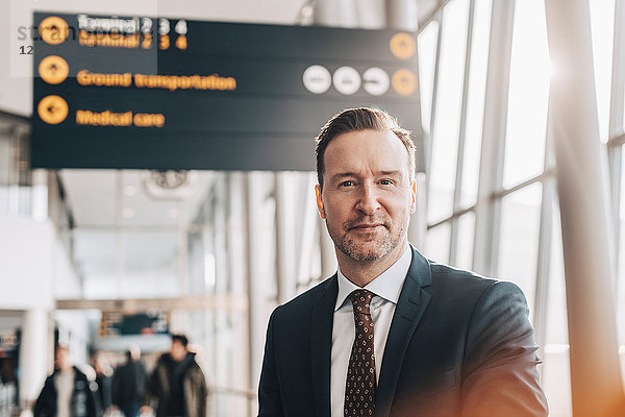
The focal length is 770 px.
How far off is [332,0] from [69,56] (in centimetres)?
349

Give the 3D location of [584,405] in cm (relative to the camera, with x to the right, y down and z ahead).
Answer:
(108, 78, 304)

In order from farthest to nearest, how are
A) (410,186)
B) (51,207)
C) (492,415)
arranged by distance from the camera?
(51,207) → (410,186) → (492,415)

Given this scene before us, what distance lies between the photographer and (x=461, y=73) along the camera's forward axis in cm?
646

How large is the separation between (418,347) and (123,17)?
3167mm

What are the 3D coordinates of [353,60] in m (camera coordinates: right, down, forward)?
(0.24, -0.86, 4.45)

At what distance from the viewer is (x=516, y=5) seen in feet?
18.4

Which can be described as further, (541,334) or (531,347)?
(541,334)

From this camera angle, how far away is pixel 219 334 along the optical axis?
1639 centimetres

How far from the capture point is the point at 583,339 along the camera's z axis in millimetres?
3055

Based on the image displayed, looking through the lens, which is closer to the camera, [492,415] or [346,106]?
[492,415]

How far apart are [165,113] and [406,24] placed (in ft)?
6.08

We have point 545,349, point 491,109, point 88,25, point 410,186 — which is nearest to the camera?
point 410,186

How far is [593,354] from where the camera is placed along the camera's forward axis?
3035 millimetres

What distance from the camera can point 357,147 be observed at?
144 cm

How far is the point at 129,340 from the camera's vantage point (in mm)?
17812

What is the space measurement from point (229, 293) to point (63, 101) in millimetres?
12323

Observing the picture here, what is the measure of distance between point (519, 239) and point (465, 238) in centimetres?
93

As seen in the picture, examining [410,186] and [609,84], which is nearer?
[410,186]

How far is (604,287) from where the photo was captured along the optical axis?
304cm

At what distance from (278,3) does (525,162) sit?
4.08 meters

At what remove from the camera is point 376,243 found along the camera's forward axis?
1.45 metres

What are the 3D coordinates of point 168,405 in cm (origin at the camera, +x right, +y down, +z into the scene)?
(-156, 212, 826)
